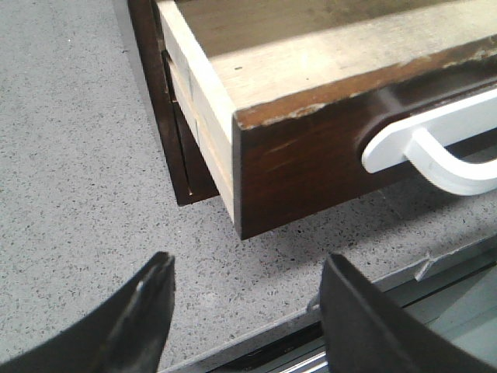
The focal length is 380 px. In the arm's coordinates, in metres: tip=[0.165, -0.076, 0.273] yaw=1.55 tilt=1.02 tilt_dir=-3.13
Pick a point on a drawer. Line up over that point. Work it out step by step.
Drawer: pixel (311, 155)
Going straight down, the gripper lands: below the picture
Gap right in the picture ≈ 0.024 m
Gap up in the picture ≈ 0.053 m
Picture right, in the arm's axes = (cos(yaw), sin(yaw)) = (cos(1.55), sin(1.55)) = (0.021, 1.000)
Picture up, in the arm's axes = (-sin(yaw), cos(yaw)) = (-1.000, 0.021)
Move = gap right · picture right + gap up · picture up = 0.024 · (0.021, 1.000) + 0.053 · (-1.000, 0.021) = (-0.052, 0.025) m
Goal = tip + move = (0.165, -0.076) + (-0.052, 0.025) = (0.113, -0.051) m
Distance to move = √((-0.052)² + 0.025²) = 0.058 m
Lined up already (within 0.02 m)? 0.058 ≥ 0.02, so no
